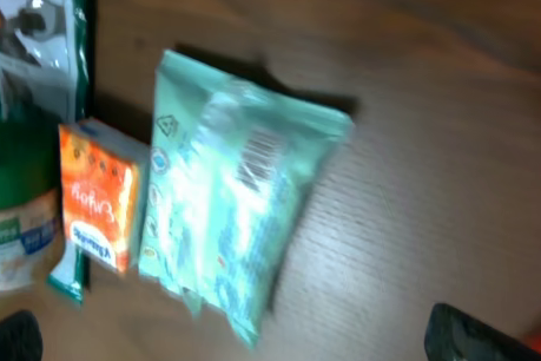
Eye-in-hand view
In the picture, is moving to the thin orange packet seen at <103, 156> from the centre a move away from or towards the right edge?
away from
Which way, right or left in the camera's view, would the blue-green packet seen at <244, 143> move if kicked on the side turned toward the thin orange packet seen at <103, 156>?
right
